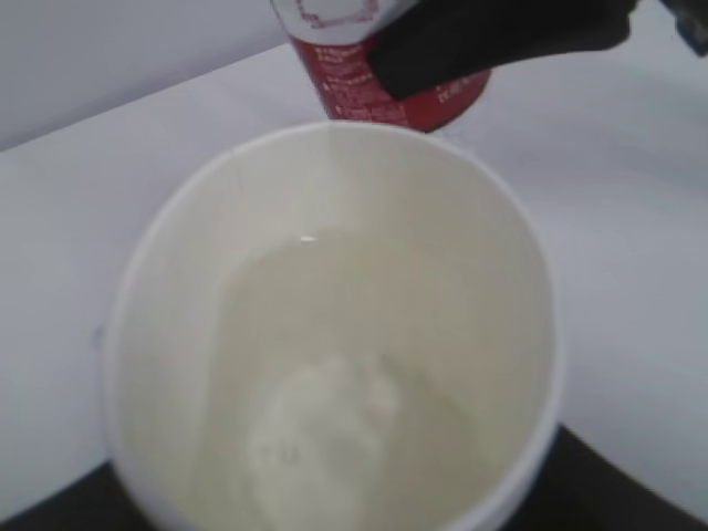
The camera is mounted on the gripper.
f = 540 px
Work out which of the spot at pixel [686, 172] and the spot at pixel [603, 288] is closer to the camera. spot at pixel [603, 288]
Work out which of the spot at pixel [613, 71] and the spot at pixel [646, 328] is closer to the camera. spot at pixel [646, 328]
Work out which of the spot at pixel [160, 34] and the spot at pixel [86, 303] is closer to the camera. spot at pixel [86, 303]
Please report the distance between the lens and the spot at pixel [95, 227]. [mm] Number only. 309
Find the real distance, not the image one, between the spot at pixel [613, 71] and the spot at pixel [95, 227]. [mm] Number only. 385
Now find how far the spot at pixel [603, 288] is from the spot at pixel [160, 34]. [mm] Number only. 348
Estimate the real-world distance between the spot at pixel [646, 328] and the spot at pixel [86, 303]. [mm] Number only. 270
